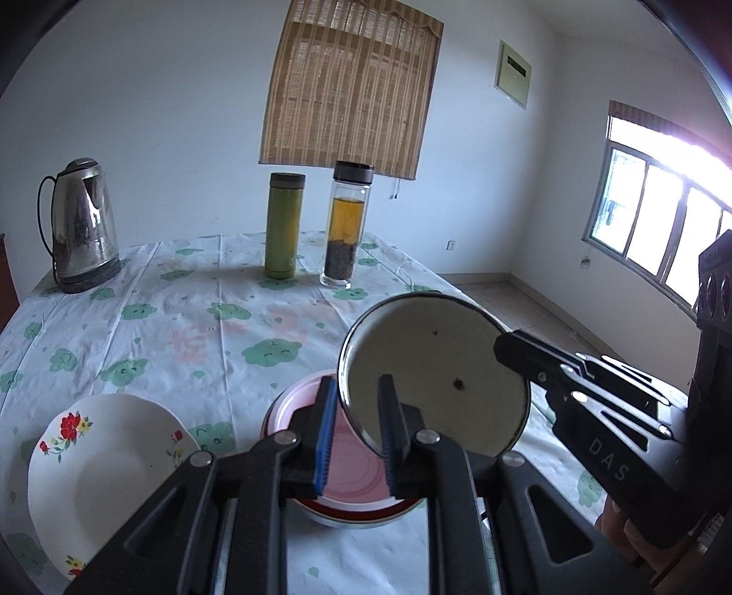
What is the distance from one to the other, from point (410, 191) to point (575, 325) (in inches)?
88.17

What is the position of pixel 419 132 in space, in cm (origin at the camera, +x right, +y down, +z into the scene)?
(46.6, -135.5, 175.6)

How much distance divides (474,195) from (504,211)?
0.53m

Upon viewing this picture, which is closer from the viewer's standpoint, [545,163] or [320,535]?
[320,535]

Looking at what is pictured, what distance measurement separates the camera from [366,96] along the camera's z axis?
1.48 metres

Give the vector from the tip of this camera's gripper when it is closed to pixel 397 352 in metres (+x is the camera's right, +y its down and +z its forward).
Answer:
(0.024, -0.011, 0.039)

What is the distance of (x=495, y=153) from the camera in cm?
210.7

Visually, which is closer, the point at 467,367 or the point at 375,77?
the point at 467,367

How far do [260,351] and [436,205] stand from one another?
2.23 meters

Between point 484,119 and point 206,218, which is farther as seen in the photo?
point 484,119

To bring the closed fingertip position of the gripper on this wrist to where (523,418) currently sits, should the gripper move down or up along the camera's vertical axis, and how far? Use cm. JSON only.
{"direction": "down", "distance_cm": 2.2}

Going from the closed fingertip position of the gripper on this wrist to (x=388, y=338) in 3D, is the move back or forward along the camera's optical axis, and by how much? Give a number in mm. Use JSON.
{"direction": "forward", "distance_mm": 37}

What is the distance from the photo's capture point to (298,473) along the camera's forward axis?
2.58 inches

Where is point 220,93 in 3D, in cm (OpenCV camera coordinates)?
(-78.5, -125.7, 108.8)

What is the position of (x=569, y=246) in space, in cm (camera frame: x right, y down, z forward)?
(231.3, -72.4, 235.7)

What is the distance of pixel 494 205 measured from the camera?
2.43m

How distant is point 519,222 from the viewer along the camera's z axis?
2.71 m

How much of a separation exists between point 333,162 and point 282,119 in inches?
18.18

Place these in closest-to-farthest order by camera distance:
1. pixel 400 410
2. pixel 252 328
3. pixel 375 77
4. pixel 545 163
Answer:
pixel 400 410
pixel 252 328
pixel 375 77
pixel 545 163

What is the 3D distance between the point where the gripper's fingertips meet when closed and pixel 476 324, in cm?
8.5

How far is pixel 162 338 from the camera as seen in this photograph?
0.967 feet

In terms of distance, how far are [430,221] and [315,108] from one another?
1313 millimetres

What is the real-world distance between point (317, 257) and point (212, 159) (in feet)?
4.26

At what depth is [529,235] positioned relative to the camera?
277.5cm

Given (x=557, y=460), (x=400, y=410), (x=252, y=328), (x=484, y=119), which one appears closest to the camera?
(x=400, y=410)

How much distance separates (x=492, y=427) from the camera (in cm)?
13.7

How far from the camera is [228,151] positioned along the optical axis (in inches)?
51.98
